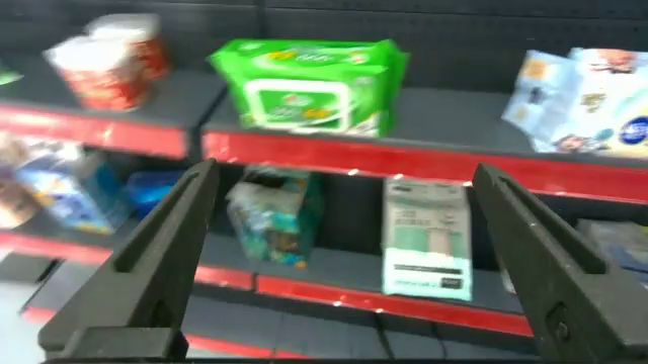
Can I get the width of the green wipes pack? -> 10.7 centimeters
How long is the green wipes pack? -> 19.3 centimeters
